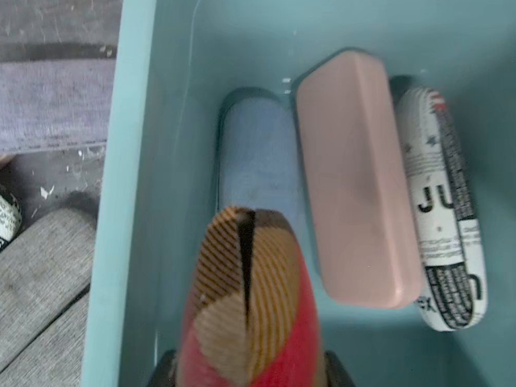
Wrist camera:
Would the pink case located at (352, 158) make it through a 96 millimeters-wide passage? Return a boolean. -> true
